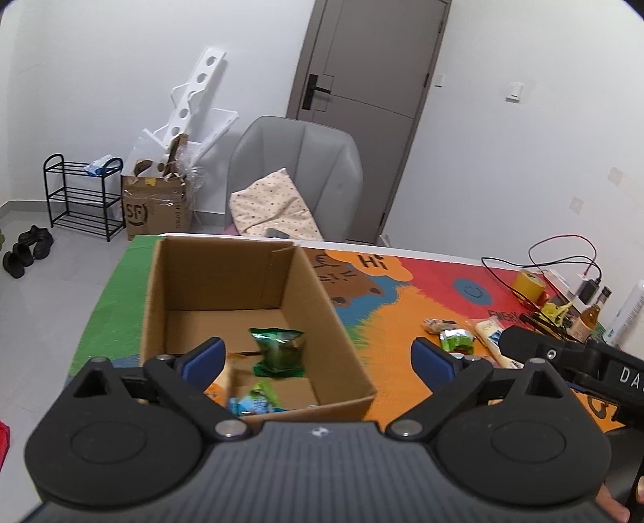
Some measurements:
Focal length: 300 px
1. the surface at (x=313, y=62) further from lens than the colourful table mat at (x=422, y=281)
Yes.
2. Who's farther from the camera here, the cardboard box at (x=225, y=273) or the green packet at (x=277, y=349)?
The cardboard box.
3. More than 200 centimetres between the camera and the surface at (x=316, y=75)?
No.
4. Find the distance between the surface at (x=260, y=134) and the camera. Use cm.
Around 97.9 centimetres.
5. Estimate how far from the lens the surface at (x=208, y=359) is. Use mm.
Around 116 millimetres.
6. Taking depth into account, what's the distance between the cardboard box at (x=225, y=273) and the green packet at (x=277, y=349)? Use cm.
Around 11.0 centimetres.
